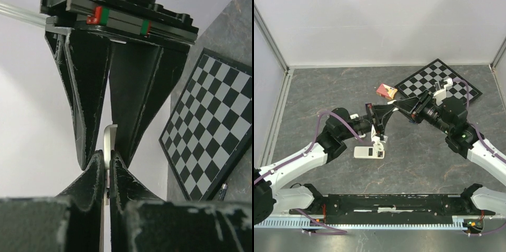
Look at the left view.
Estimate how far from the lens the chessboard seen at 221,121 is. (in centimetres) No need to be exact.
50
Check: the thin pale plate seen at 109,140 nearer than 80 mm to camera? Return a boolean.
False
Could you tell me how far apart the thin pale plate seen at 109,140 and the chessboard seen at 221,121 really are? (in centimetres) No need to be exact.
42
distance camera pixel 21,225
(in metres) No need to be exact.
0.03
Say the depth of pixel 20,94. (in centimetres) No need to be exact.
65
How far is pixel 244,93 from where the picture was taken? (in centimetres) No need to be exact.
45
